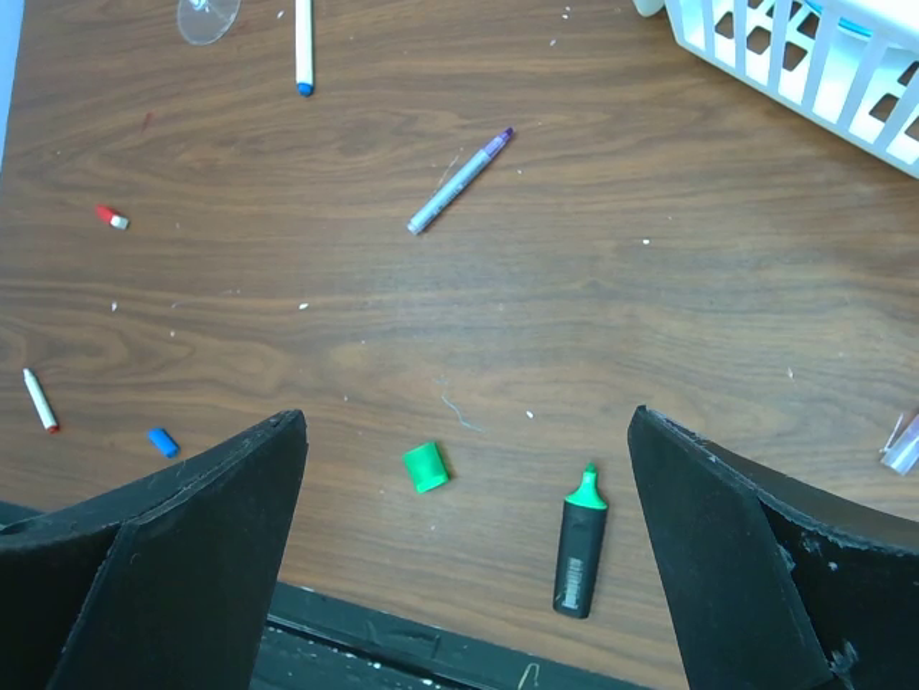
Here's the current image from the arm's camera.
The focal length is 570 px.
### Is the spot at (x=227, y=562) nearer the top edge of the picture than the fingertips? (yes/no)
No.

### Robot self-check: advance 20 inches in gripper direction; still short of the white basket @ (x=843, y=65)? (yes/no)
No.

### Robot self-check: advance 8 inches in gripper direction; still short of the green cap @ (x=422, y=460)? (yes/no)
No.

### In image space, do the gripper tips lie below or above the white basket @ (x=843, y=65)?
Below.

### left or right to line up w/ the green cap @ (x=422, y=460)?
Left.

